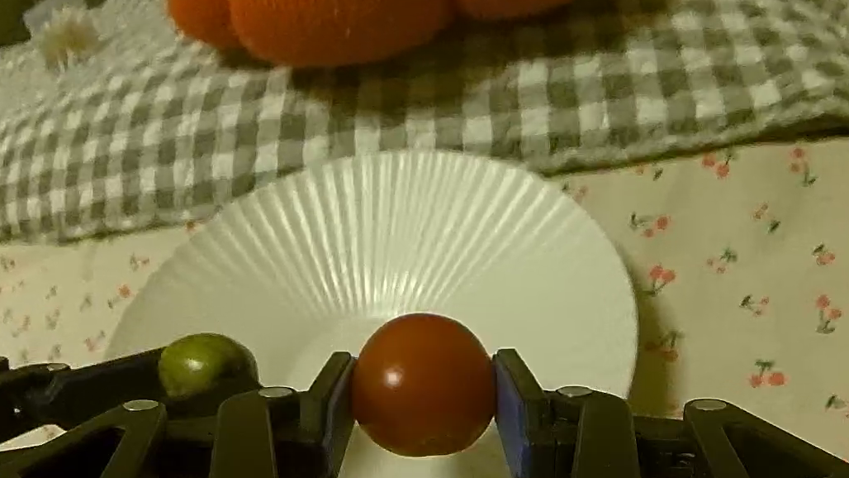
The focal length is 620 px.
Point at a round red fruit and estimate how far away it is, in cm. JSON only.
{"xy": [424, 384], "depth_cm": 12.1}
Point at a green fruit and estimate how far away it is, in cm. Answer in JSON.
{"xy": [203, 363], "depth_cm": 18.2}
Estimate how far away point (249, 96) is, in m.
0.37
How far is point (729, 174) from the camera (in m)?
0.26
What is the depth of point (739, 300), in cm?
23.0
